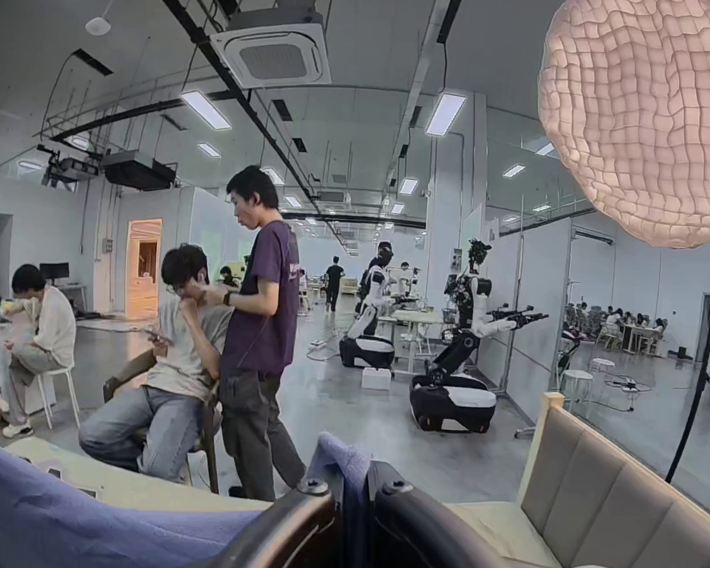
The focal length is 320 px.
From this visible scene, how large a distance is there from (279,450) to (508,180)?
7.34 metres

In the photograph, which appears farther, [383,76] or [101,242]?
[101,242]

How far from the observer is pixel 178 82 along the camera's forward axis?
4.26 meters

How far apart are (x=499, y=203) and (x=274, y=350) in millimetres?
7267

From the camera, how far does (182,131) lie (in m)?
6.27

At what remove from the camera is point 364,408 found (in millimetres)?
2688

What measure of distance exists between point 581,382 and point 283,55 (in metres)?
4.63

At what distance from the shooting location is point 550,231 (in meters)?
2.40

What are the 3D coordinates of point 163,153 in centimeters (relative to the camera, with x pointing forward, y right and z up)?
(612.3, -431.3, 309.5)

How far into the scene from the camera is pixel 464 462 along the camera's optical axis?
1797 mm

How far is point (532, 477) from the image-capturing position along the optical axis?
0.74m

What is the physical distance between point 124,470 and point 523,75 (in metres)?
6.51

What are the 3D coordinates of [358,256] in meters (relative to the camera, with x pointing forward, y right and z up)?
(7.397, 0.070, 0.635)

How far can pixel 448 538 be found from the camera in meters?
0.05

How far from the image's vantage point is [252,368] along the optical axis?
1.20 m

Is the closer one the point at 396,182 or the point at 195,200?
the point at 195,200

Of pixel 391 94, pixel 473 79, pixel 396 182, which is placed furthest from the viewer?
pixel 396 182

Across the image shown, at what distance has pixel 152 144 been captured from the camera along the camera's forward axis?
230.10 inches

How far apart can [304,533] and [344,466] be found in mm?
31

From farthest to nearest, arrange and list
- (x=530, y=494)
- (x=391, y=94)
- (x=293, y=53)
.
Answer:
1. (x=391, y=94)
2. (x=293, y=53)
3. (x=530, y=494)

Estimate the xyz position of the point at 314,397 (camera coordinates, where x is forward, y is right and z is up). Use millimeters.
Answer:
(2898, -391, -1084)

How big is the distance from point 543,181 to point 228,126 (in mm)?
6844
